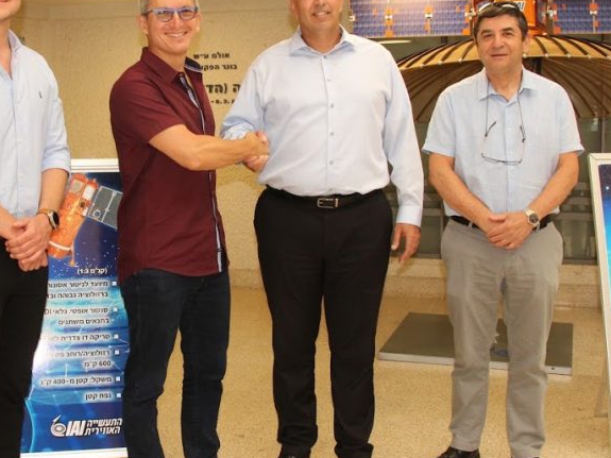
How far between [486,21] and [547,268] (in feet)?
2.78

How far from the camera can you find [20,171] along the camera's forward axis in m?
2.28

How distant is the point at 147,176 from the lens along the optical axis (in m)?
2.59

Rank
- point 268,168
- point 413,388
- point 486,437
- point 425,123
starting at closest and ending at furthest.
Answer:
point 268,168 → point 486,437 → point 413,388 → point 425,123

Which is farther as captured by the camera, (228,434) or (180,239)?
(228,434)

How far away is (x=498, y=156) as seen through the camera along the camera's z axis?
301 cm

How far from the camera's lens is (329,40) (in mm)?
2858

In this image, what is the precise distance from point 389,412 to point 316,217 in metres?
1.48

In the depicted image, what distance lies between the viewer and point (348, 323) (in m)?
2.92

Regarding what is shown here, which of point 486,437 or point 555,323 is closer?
point 486,437

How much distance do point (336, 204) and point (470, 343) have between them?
75 centimetres

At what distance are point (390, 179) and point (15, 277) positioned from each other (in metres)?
1.36

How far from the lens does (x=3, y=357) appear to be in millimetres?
2351

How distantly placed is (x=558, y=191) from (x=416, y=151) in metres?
0.49

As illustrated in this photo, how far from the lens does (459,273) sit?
122 inches

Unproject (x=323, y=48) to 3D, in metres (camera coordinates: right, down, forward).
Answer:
(0.06, -0.59, 2.87)

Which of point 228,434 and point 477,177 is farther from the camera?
point 228,434

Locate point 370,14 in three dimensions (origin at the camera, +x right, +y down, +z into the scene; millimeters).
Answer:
(331, -1105, 4570)

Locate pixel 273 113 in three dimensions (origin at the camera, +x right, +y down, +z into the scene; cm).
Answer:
(-11, -38, 288)

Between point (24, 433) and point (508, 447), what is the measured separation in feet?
6.06

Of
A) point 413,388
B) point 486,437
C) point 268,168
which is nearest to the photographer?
point 268,168

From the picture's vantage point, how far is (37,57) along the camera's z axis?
242cm

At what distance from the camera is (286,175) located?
2836 millimetres
